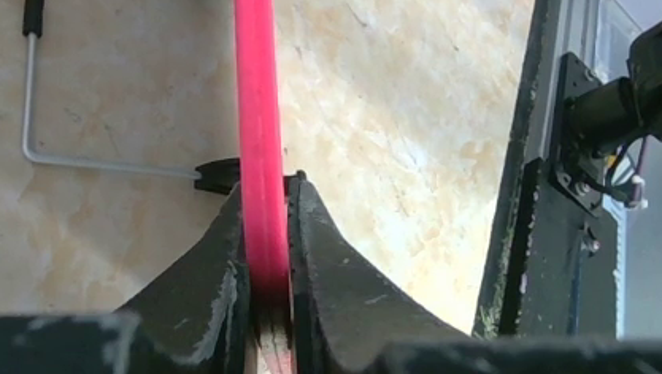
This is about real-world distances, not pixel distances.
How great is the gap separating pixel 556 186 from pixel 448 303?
0.672ft

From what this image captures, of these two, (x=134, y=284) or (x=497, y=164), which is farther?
(x=497, y=164)

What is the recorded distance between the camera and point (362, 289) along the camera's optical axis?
0.322ft

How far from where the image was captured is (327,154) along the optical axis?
474 millimetres

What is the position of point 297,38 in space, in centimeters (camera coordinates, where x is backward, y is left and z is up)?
(-49.2, 2.5, 10.8)

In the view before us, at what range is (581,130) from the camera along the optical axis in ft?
2.263

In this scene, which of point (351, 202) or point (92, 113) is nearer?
point (92, 113)

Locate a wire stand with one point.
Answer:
(34, 13)

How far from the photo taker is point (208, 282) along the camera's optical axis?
0.318 feet

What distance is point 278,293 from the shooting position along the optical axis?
0.108 m

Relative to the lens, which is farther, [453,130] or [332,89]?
[453,130]

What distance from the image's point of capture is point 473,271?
0.533 m

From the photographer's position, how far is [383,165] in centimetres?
50.7

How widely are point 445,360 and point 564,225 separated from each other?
2.051 ft

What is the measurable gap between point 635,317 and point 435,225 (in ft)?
0.845

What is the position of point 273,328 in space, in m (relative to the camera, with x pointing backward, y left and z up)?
(-0.112, 0.009, -0.022)

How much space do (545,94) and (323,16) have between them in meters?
0.284

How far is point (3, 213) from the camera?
317mm
